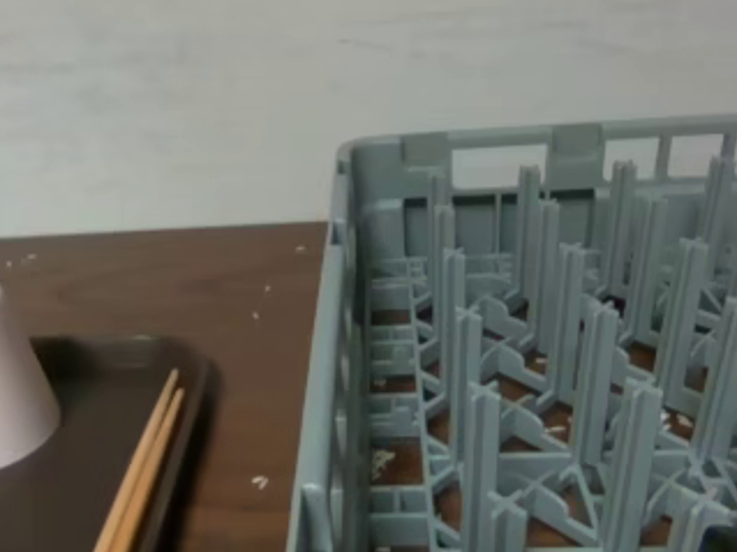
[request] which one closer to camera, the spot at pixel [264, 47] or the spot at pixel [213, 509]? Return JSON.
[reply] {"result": "spot at pixel [213, 509]"}
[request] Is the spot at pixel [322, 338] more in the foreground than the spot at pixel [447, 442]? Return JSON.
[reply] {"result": true}
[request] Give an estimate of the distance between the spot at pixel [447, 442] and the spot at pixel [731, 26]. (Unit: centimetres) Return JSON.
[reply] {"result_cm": 37.7}
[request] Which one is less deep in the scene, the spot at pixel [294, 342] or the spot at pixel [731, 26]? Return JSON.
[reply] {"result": "spot at pixel [294, 342]"}
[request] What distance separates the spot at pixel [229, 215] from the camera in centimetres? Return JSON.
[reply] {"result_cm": 61.3}
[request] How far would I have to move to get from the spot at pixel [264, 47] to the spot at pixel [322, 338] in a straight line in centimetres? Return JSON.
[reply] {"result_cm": 35.6}
